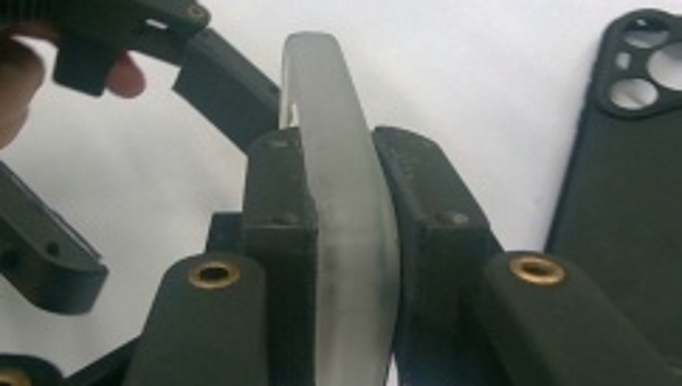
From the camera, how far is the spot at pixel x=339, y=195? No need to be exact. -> 4 in
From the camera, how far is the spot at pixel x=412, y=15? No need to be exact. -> 14 in
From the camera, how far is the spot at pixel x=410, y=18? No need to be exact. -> 14 in
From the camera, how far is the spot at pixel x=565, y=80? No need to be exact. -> 11 in
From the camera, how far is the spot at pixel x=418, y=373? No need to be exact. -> 3 in
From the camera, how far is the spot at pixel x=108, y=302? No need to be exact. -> 11 in
